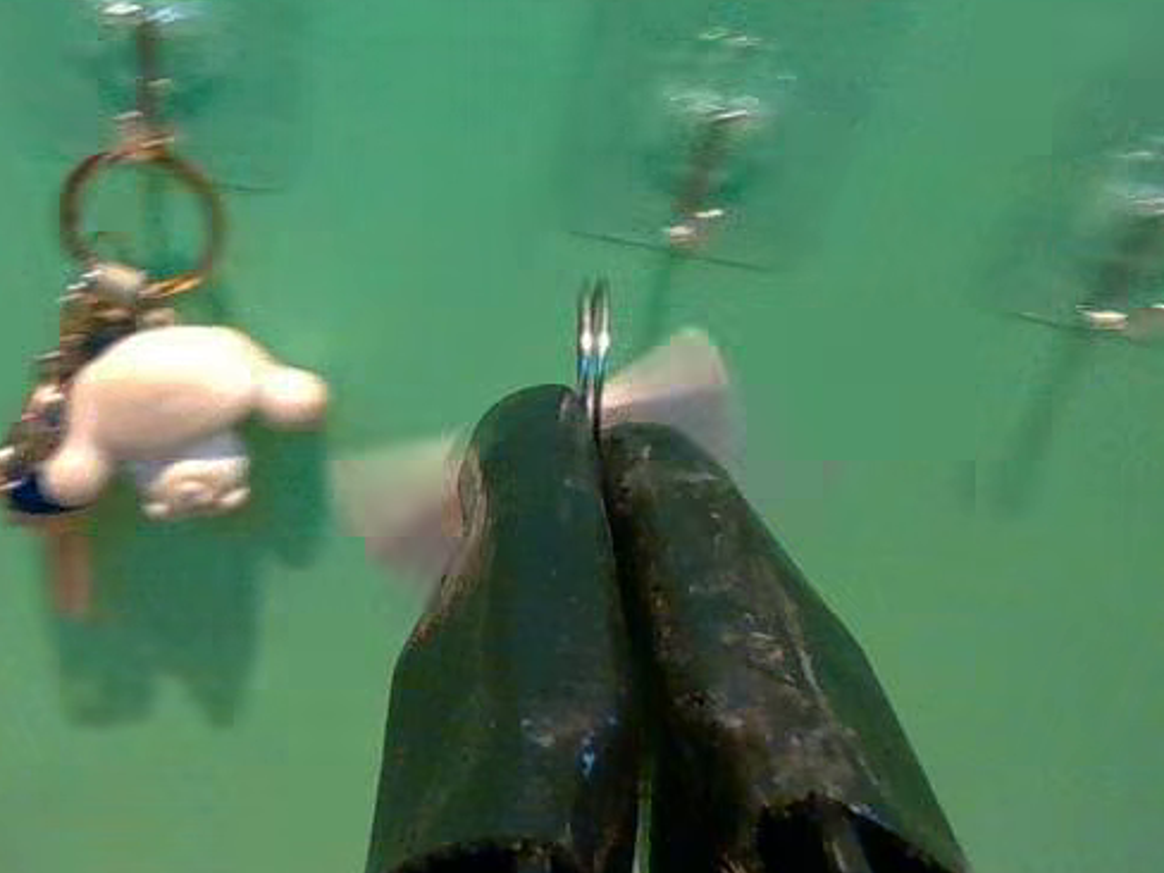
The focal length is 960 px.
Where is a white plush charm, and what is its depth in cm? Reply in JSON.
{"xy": [161, 404], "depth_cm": 16.9}
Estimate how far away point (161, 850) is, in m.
0.273
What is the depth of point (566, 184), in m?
0.172
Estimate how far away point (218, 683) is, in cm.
23.6
